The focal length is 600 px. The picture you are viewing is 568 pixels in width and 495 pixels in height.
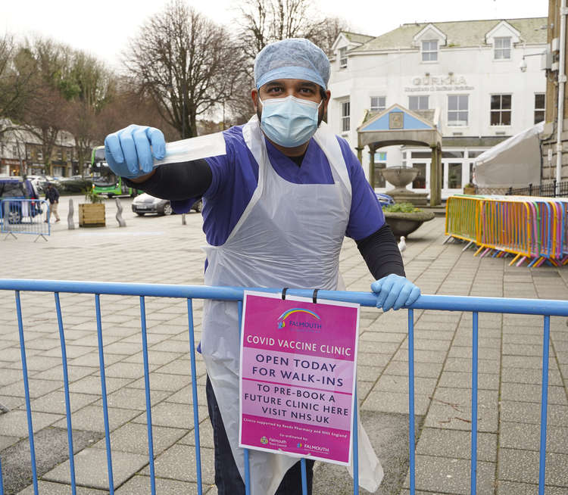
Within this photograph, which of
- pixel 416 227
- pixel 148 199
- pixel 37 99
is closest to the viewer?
pixel 416 227

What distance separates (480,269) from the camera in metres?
9.88

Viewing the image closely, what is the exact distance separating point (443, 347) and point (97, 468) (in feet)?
10.4

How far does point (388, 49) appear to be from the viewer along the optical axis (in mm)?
36188

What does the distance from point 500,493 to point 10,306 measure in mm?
6333

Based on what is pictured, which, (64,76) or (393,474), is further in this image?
(64,76)

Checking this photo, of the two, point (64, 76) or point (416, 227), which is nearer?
point (416, 227)

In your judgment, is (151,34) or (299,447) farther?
(151,34)

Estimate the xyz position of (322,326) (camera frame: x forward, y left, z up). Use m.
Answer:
(1.92, -0.12, -0.25)

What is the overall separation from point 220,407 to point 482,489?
5.00ft

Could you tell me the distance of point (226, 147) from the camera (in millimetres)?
1979

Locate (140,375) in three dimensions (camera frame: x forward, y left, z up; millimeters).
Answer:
(4621, 1096, -975)

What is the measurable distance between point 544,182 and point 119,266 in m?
15.3

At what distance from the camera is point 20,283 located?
7.75 feet

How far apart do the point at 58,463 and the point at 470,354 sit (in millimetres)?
3311

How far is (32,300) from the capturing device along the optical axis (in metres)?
7.79

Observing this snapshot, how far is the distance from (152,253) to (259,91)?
451 inches

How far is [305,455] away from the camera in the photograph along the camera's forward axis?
1990mm

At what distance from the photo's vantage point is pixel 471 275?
30.7ft

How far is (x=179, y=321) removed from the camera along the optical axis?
254 inches

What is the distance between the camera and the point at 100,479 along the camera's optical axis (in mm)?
3051

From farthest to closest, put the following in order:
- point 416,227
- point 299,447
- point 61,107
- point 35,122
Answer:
point 61,107, point 35,122, point 416,227, point 299,447

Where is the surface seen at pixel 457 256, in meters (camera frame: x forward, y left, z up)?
(11.70, -3.35, -0.17)
